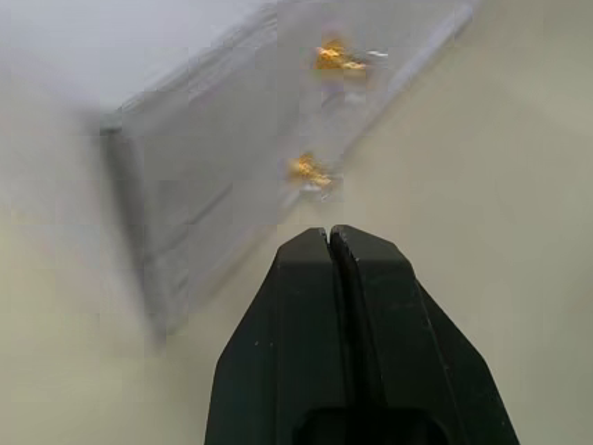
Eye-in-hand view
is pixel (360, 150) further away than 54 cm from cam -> nope
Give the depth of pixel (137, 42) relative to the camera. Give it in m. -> approx. 0.108 m
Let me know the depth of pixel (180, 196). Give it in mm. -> approx. 132 mm
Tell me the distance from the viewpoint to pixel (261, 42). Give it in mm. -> approx. 125 mm
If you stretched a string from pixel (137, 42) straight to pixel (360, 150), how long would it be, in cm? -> approx. 15.5 cm
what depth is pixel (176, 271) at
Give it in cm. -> approx. 15.8 cm
